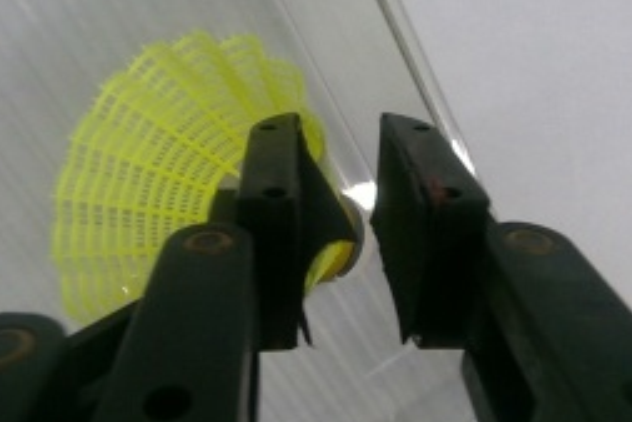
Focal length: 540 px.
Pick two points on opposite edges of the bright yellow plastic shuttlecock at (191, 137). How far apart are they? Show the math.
Real size ≈ 7.8 cm
Opposite edges: (53, 231), (295, 68)
Size in the image = √((295 − 53)² + (231 − 68)²) = 292 px
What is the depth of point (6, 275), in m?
0.154
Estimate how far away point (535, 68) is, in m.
0.179
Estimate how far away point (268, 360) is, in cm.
18.0
